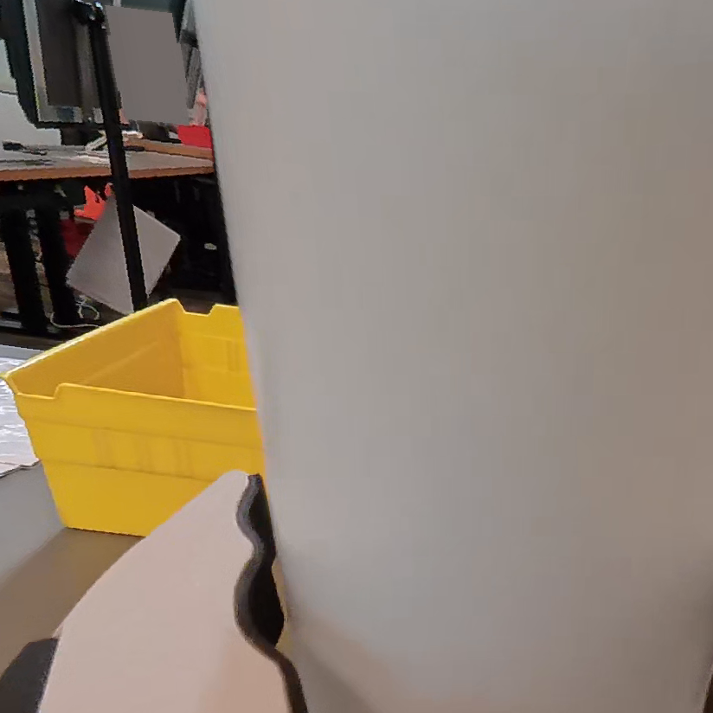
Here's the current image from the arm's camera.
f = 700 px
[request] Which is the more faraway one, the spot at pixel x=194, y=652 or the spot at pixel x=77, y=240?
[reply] the spot at pixel x=77, y=240
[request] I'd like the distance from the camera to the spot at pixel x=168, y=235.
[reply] 343.0cm
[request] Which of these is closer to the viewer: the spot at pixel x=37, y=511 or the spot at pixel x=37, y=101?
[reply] the spot at pixel x=37, y=511
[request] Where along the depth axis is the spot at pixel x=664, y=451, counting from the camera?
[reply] 7.3cm
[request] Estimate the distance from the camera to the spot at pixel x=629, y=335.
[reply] 6.9cm
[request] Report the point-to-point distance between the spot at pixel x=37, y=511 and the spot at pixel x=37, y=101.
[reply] 90.6cm
